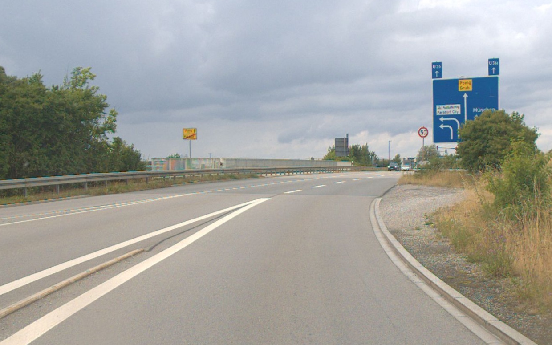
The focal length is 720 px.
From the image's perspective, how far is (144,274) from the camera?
33.1 feet

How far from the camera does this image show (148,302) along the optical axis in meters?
8.11

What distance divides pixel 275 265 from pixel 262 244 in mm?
2774

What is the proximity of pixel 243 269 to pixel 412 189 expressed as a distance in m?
22.0

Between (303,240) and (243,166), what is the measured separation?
44996mm

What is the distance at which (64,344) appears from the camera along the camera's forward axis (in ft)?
20.7

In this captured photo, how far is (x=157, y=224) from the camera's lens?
17920 mm

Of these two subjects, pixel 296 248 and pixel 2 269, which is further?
pixel 296 248

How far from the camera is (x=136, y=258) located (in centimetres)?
1164

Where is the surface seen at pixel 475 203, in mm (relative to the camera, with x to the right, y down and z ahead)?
(3624, 537, 13029)

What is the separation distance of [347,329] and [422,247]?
6350 mm

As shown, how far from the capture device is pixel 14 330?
671cm

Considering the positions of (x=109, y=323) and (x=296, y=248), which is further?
(x=296, y=248)

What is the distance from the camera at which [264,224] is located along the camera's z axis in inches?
697

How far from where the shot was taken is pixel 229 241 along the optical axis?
46.5ft

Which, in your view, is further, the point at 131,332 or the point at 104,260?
the point at 104,260

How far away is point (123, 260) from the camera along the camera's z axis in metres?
11.4

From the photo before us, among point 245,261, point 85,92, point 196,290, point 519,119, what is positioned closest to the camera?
point 196,290

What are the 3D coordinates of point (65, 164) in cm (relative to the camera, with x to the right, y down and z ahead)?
(-1051, -41, 3596)

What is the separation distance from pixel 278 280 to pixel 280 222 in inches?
347

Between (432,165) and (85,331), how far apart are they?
33.6m

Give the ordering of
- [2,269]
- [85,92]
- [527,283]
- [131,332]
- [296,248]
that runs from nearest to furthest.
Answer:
[131,332]
[527,283]
[2,269]
[296,248]
[85,92]

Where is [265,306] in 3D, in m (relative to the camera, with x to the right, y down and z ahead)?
(-0.12, 1.40, 7.92)
